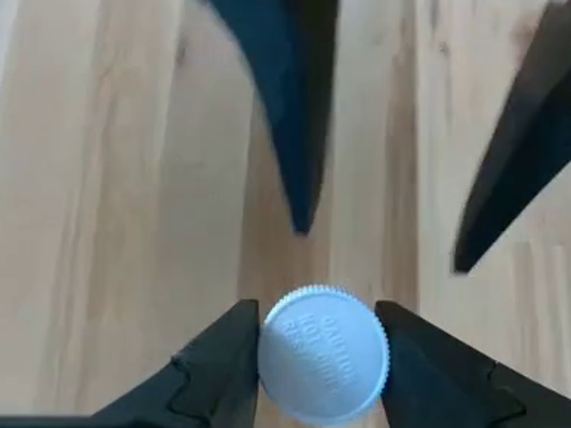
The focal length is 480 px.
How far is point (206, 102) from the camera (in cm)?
25.2
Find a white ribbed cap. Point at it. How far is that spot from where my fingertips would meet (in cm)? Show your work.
Where the fingertips would meet: pixel (325, 324), depth ~ 11.0 cm
White ribbed cap: pixel (323, 342), depth ~ 9.3 cm
Ahead = object depth - fingertip depth = 9.3 - 11.0 = -1.7 cm
Right of the fingertips ~ -0.2 cm
Down from the fingertips ~ 0.1 cm
Total distance = sqrt(ahead**2 + right**2 + down**2) = sqrt((-1.7)**2 + (-0.2)**2 + 0.1**2) = 1.7 cm
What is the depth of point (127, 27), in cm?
26.2
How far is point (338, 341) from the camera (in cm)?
9.2
